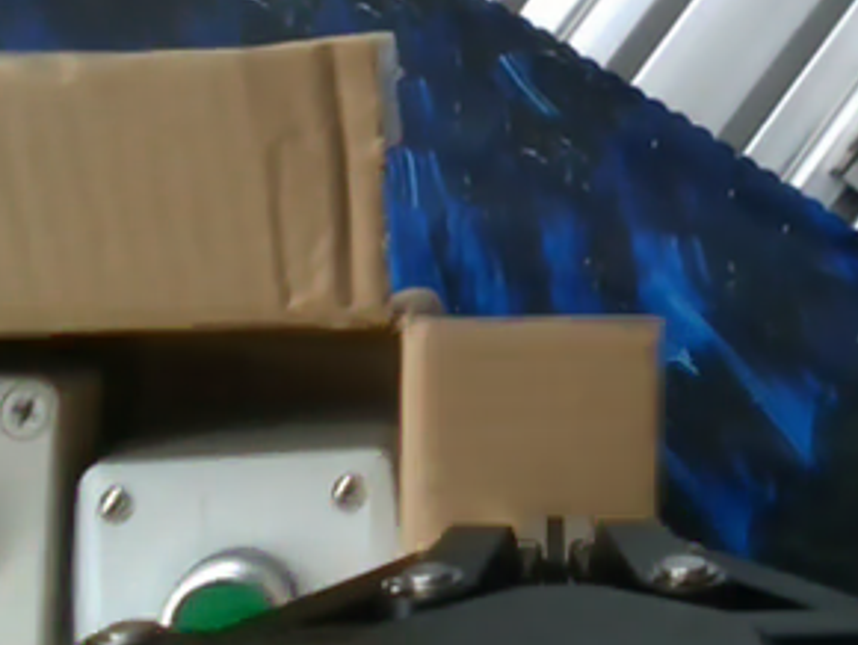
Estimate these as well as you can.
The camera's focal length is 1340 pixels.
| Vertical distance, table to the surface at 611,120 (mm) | 0 |
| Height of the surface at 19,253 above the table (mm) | 154 |
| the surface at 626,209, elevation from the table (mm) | 0 |
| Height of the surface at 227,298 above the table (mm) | 147 |
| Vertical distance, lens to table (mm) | 401 |
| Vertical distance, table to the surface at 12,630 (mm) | 89 |
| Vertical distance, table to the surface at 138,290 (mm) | 149 |
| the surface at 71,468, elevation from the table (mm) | 80 |
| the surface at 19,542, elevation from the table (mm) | 89 |
